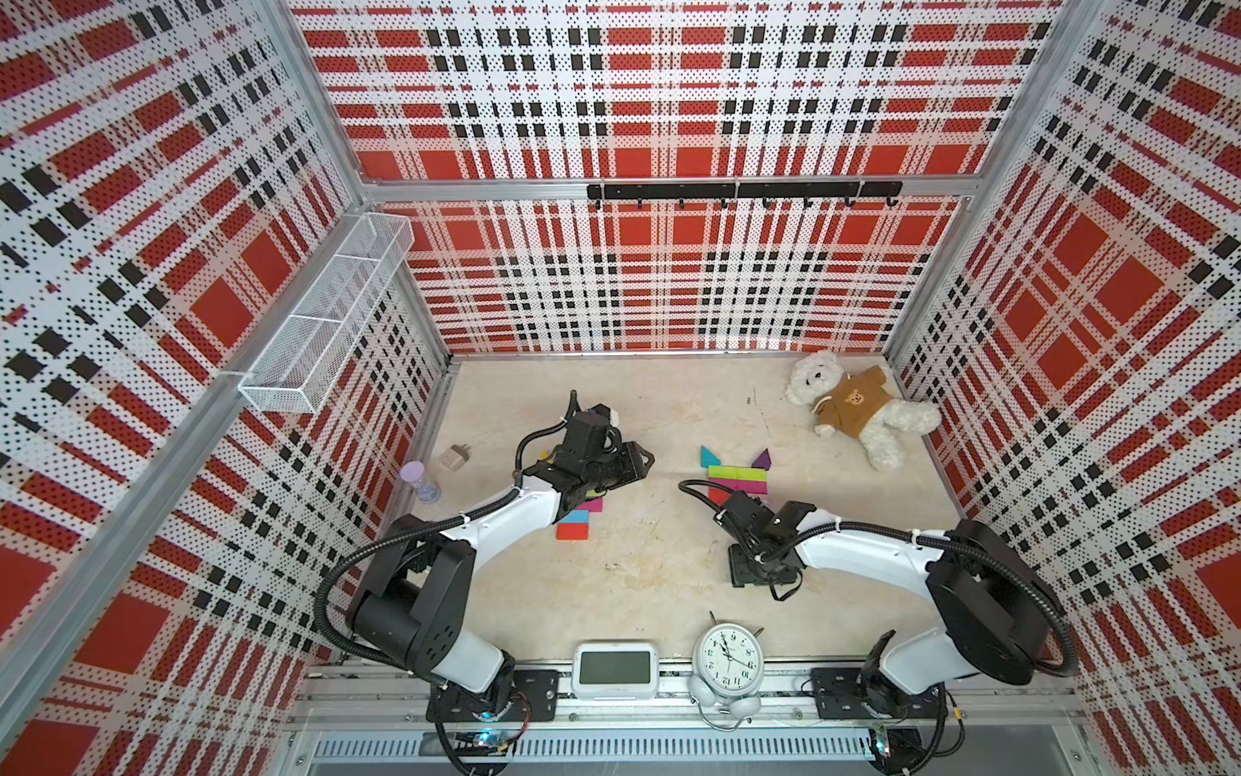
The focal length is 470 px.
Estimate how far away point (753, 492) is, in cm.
97.9
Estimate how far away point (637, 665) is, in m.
0.737
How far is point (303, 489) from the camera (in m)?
0.775
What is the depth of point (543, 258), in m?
1.063
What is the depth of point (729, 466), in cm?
102.2
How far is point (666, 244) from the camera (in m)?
1.041
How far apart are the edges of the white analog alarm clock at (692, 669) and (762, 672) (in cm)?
10.9
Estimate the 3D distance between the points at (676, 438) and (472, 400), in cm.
50.6
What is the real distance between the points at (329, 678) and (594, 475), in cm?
56.0
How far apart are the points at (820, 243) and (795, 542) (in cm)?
71.0
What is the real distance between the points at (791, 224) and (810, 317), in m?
0.288
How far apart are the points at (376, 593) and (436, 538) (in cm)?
7.0
